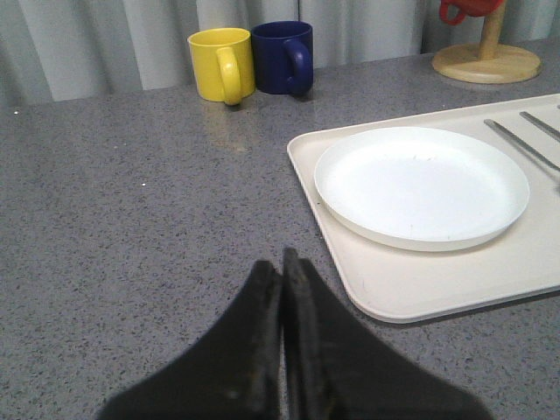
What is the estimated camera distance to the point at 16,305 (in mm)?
326

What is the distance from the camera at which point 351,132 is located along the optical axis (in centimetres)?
50.6

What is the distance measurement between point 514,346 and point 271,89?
0.464m

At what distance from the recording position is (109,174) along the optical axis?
0.477 meters

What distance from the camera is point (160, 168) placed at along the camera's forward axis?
480mm

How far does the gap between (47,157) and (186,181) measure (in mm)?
192

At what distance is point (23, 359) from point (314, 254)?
0.714 ft

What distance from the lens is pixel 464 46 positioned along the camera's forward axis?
2.301 feet

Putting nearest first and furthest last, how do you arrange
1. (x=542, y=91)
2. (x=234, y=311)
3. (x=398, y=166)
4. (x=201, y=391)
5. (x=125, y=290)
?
(x=201, y=391), (x=234, y=311), (x=125, y=290), (x=398, y=166), (x=542, y=91)

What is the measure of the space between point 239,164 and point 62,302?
0.729ft

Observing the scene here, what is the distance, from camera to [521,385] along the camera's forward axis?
25.1 centimetres

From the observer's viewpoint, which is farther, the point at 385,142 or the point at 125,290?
the point at 385,142

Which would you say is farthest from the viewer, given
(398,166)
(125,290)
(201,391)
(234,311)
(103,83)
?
(103,83)

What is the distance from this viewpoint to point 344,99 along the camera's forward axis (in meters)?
0.600

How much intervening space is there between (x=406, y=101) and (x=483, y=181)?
20.2cm

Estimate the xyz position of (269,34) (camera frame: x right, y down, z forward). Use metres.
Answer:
(-0.018, -0.235, 0.649)

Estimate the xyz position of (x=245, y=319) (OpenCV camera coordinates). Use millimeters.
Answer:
(-7, 26, 86)

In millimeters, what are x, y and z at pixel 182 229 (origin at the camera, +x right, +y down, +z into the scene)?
(-89, 35, 388)

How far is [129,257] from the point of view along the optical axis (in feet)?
1.188

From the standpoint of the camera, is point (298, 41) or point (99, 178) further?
point (298, 41)

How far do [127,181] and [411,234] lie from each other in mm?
297

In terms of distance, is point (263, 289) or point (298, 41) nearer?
point (263, 289)

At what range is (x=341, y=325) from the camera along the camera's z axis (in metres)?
0.083
